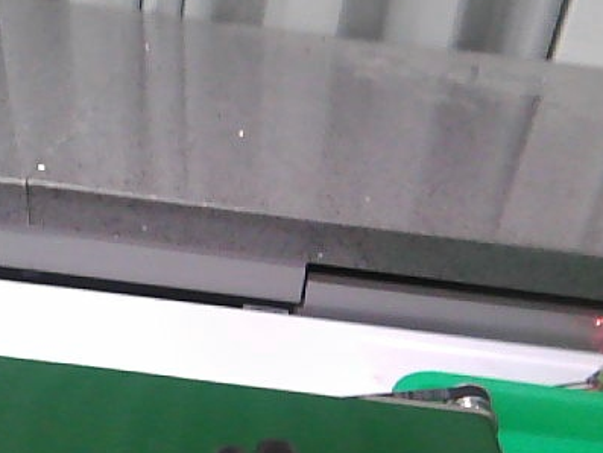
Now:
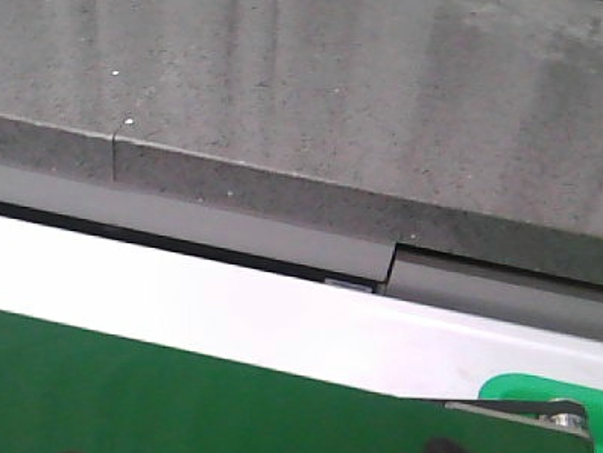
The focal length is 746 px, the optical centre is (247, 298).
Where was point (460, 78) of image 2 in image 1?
[355, 119]
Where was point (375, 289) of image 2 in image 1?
[292, 311]
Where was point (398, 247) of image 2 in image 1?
[309, 267]
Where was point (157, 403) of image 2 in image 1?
[79, 414]
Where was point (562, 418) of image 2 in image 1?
[467, 401]
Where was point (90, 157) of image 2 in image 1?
[4, 203]
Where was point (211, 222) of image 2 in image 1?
[129, 259]
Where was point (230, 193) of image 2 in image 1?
[144, 228]
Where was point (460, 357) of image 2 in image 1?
[376, 366]
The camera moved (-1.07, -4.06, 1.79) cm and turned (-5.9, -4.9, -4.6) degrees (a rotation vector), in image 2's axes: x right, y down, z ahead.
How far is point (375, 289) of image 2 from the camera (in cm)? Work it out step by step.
Match in image 1: (292, 311)
Lens distortion: small
Without the rotation = (292, 311) rotated by (5.9, 4.9, 4.6) degrees = (359, 240)
Disparity in y = 240 − 289 = -49 px
Pixels from centre = 240 − 298 = -58 px
Depth = (focal length × move down − pixels from centre × move ahead) ÷ disparity = (746 × (-4.06) − (-58) × 1.79) ÷ (-49) = (-3028.76 − (-103.82)) ÷ (-49) = -2924.94 ÷ (-49) = 59.7 cm
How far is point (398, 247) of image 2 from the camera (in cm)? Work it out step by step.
Match in image 1: (309, 267)
Lens distortion: small
Without the rotation = (309, 267) rotated by (5.9, 4.9, 4.6) degrees = (380, 197)
Disparity in y = 197 − 247 = -50 px
Pixels from centre = 197 − 298 = -101 px
Depth = (focal length × move down − pixels from centre × move ahead) ÷ disparity = (746 × (-4.06) − (-101) × 1.79) ÷ (-50) = (-3028.76 − (-180.79)) ÷ (-50) = -2847.97 ÷ (-50) = 57.0 cm
